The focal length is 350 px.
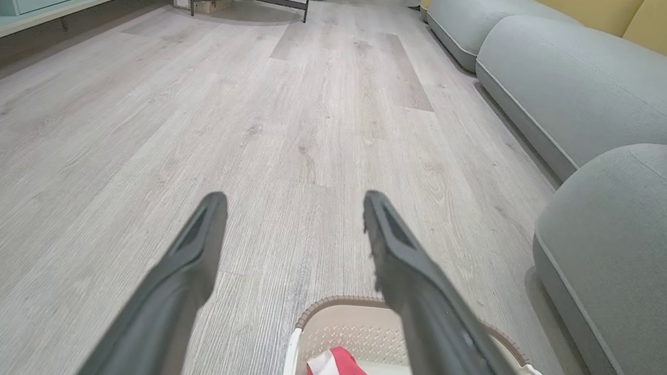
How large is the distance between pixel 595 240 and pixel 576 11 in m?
1.976

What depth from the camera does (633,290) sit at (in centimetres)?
51.5

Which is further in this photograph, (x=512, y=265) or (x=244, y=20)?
(x=244, y=20)

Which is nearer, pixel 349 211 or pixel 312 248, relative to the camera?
pixel 312 248

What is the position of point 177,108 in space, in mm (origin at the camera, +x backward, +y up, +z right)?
(-1080, 258, -508)

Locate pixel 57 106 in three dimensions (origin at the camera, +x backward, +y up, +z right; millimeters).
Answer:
(-970, 247, -844)

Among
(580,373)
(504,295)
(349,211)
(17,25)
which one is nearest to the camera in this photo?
(580,373)

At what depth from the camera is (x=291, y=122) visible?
114.8cm

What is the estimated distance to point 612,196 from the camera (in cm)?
58.3

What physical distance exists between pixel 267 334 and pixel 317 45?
5.520 ft

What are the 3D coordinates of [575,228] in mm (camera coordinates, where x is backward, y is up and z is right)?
(-633, -69, 415)

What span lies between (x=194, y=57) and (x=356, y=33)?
1.202m

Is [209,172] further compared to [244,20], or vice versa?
[244,20]

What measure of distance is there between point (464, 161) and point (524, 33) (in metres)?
0.704

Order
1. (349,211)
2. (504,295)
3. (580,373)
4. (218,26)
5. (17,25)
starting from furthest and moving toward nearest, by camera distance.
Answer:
(218,26) → (17,25) → (349,211) → (504,295) → (580,373)

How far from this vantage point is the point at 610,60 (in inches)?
41.71

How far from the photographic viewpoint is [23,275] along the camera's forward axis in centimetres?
56.0

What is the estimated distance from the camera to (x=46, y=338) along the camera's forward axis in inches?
19.55

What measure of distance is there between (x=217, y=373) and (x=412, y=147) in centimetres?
87.9

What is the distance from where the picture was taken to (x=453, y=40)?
2.040 meters

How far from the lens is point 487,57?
1.637 meters

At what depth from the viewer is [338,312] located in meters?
0.481

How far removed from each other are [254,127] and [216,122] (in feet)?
0.394
